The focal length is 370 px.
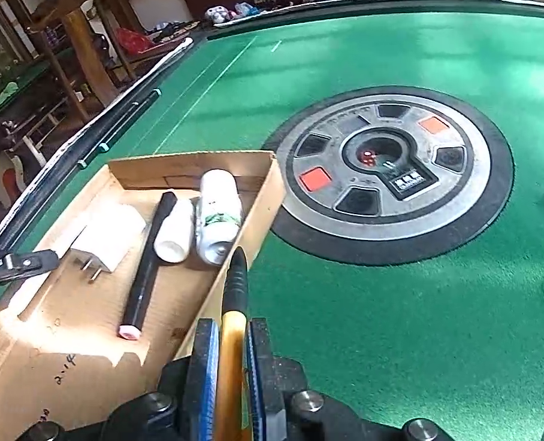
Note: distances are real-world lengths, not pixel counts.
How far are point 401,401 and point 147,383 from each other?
0.151 meters

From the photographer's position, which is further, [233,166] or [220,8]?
[220,8]

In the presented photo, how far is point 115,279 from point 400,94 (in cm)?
32.6

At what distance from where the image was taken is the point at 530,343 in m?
0.159

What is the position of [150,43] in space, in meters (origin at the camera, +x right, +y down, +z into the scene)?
(-0.905, -1.379, 2.490)

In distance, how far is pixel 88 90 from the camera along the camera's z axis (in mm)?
1417

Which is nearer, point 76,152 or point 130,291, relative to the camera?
point 130,291

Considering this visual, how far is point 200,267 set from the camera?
264mm

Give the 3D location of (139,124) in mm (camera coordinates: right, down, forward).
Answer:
(-188, -140, 495)

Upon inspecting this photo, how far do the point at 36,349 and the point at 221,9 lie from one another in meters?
2.600

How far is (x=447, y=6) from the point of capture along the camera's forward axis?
1.581 feet

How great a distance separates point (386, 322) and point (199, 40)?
26.92 inches

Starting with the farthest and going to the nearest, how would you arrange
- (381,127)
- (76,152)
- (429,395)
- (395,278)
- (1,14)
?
(1,14) > (76,152) > (381,127) > (395,278) > (429,395)

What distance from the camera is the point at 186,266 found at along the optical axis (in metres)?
0.268

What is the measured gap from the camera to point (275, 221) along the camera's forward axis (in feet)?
0.918

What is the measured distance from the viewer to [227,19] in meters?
2.238

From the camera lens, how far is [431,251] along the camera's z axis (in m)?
0.222

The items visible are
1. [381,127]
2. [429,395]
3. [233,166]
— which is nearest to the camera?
[429,395]

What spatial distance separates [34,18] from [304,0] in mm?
2529

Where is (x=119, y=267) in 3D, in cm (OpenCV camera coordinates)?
(-12.8, 3.9, 28.9)

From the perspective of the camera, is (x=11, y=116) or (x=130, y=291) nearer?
(x=130, y=291)

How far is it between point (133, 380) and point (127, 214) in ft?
0.504

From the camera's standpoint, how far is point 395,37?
0.458 meters
